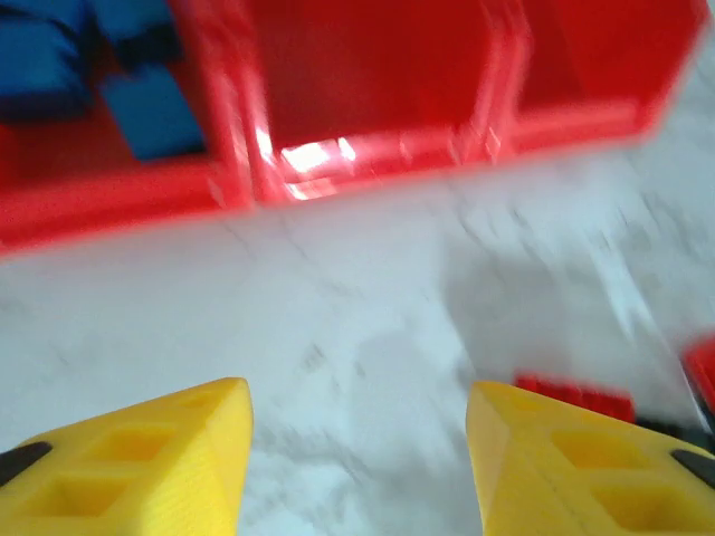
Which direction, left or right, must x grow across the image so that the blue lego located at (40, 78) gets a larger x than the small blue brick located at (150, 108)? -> left
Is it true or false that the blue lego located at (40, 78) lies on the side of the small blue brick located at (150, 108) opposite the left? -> false
